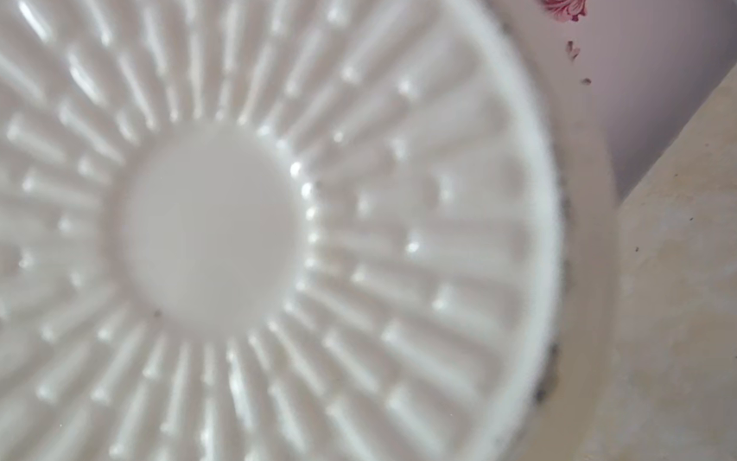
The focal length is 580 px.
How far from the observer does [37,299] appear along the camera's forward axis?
0.185 ft

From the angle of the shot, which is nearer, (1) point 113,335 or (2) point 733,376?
(1) point 113,335

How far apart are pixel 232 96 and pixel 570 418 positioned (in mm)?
49

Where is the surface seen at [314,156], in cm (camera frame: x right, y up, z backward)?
(-0.7, 0.8, -7.0)

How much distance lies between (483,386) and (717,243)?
21.97 inches

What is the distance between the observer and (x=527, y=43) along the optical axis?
0.07m

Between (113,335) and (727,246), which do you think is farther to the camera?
(727,246)

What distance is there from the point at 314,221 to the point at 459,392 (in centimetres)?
2.3

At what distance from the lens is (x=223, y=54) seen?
0.221 feet

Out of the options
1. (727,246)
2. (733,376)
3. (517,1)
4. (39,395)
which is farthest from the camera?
(727,246)

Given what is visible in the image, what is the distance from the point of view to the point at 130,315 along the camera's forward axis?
0.198ft

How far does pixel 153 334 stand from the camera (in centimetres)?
6.1

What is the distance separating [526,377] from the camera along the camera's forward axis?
6.6 centimetres

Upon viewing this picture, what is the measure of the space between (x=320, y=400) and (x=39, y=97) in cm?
4.5

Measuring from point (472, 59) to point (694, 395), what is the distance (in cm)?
47.6

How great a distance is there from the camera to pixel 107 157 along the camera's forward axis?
63 millimetres

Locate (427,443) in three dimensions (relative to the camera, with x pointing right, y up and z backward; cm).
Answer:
(0.6, -2.1, -6.3)

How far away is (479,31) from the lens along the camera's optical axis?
0.07 meters

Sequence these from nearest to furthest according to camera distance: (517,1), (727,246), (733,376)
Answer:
(517,1), (733,376), (727,246)

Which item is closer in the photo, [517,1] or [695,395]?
[517,1]

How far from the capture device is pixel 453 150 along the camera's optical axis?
0.232ft

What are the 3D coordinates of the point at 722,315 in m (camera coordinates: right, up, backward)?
(0.248, -0.062, -0.512)
